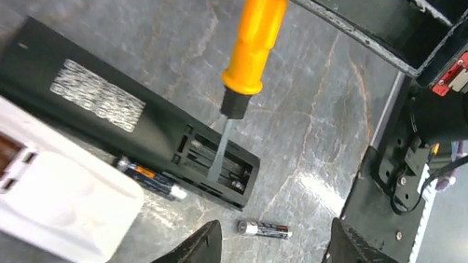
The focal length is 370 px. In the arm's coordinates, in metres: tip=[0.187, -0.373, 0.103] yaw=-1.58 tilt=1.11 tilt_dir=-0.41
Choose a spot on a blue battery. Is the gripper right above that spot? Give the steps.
Blue battery: at (157, 183)
Spot straight below the gripper: (178, 226)
Gap right in the image ≈ -0.017 m
Gap up in the image ≈ 0.024 m
Image right, in the arm's axes = (cos(yaw), sin(yaw)) = (cos(-1.58), sin(-1.58)) = (-0.009, -1.000)
Image up, in the arm's axes = (-sin(yaw), cos(yaw)) = (1.000, -0.009)
Move = gap right × image right + gap up × image up = -0.017 × (-0.009, -1.000) + 0.024 × (1.000, -0.009) = (0.024, 0.017) m
New position = tip + move = (0.187, -0.373) + (0.024, 0.017) = (0.211, -0.356) m
Length of the move = √(0.024² + 0.017²) = 0.029 m
Lined up (within 0.02 m)? 0.029 ≥ 0.02, so no
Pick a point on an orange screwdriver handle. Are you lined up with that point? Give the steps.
Orange screwdriver handle: at (265, 8)
Spot straight below the gripper: (178, 226)
Gap right in the image ≈ -0.014 m (as if seen from straight overhead; perspective puts the point's pixel right of the landing spot)
Gap up in the image ≈ 0.085 m
Image right, in the arm's axes = (cos(yaw), sin(yaw)) = (cos(-1.58), sin(-1.58)) = (-0.009, -1.000)
Image up, in the arm's axes = (-sin(yaw), cos(yaw)) = (1.000, -0.009)
Move = gap right × image right + gap up × image up = -0.014 × (-0.009, -1.000) + 0.085 × (1.000, -0.009) = (0.085, 0.013) m
New position = tip + move = (0.187, -0.373) + (0.085, 0.013) = (0.272, -0.360) m
Length of the move = √(0.085² + 0.013²) = 0.086 m
Lined up (within 0.02 m)? 0.086 ≥ 0.02, so no
